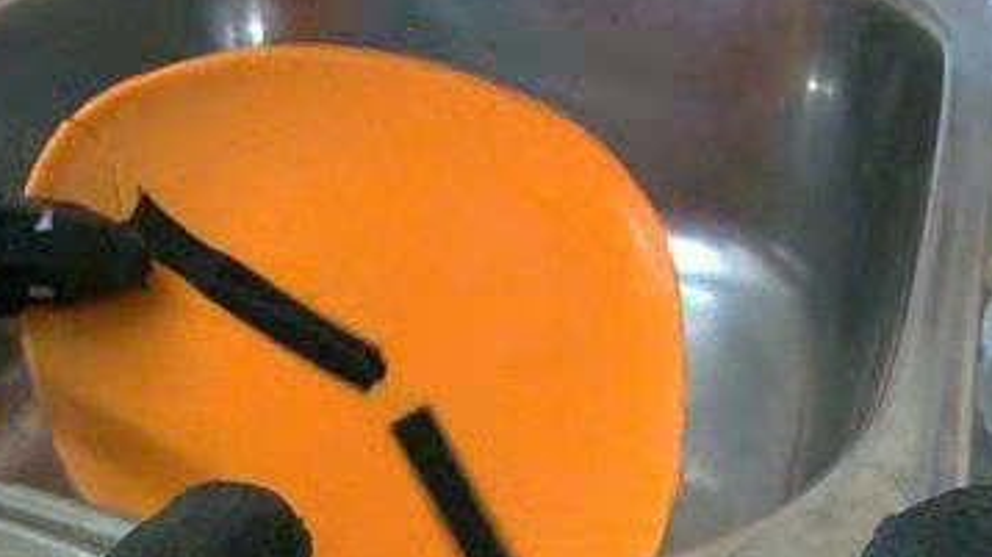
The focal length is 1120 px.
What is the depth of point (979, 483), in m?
0.21
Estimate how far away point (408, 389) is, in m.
0.33
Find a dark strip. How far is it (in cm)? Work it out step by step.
Pixel: (214, 275)
Endpoints: (133, 217), (380, 381)
Apparent size = √((380 − 133)² + (381 − 217)²) = 296 px
Actual size ≈ 8.8 cm
Distance = focal length × actual size / apparent size = 1120 × 8.8 / 296 = 33.3 cm
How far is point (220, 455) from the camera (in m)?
0.32
